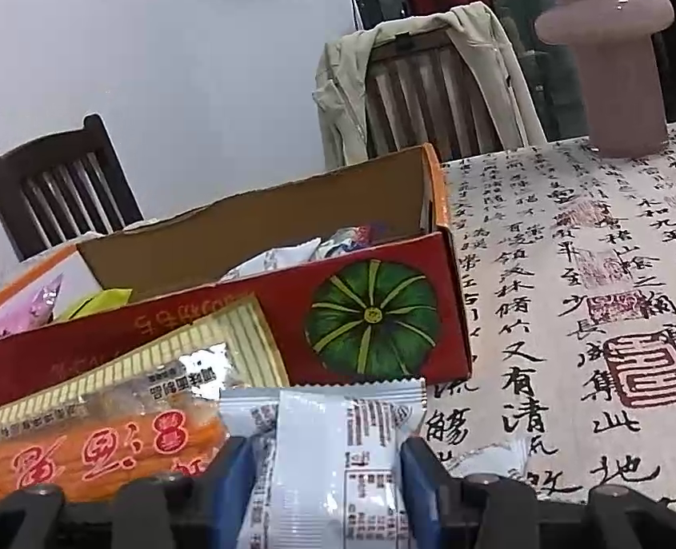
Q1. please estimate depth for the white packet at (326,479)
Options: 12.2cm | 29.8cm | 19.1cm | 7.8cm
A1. 12.2cm

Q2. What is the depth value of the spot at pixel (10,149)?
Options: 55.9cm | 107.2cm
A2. 107.2cm

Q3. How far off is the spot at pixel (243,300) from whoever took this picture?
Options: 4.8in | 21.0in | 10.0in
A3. 10.0in

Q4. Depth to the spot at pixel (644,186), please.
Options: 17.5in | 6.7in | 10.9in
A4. 17.5in

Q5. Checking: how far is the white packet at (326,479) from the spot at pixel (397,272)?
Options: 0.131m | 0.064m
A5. 0.131m

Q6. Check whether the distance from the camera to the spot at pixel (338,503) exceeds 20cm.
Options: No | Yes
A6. No

